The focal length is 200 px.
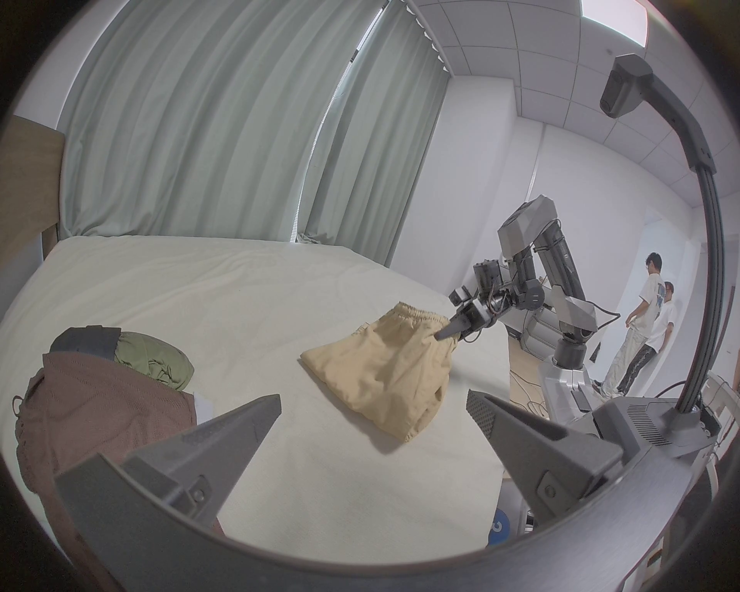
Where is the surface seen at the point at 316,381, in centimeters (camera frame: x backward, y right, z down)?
(-33.5, -9.6, 15.3)

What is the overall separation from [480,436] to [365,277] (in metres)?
0.883

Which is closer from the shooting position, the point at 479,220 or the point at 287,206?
the point at 287,206

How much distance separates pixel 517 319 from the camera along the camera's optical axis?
2.259m

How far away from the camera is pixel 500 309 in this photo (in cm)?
36.4

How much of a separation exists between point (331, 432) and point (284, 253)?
0.978 meters

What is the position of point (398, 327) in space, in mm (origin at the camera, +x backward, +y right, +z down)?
(-397, 58, 63)

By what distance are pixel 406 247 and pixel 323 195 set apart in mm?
1232

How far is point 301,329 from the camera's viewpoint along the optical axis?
1.510 ft

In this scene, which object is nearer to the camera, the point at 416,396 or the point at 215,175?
the point at 416,396

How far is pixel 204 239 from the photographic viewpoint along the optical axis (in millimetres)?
842

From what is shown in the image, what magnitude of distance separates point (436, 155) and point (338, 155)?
4.452ft

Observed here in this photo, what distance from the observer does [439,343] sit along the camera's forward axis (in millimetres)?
334

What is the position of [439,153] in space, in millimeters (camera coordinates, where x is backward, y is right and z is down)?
(-1930, 803, -1650)

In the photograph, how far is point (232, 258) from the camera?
0.721 meters

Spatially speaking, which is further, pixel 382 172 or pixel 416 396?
pixel 382 172

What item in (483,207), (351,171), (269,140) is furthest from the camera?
(483,207)

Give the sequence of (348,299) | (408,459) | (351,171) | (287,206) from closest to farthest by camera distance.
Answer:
(408,459)
(348,299)
(287,206)
(351,171)

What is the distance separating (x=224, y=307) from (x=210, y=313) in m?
0.046

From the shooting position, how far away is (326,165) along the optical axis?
4.216ft

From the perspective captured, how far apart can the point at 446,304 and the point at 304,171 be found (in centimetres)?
124.1

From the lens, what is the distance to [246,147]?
32.71 inches

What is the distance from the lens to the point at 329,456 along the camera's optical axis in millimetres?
219
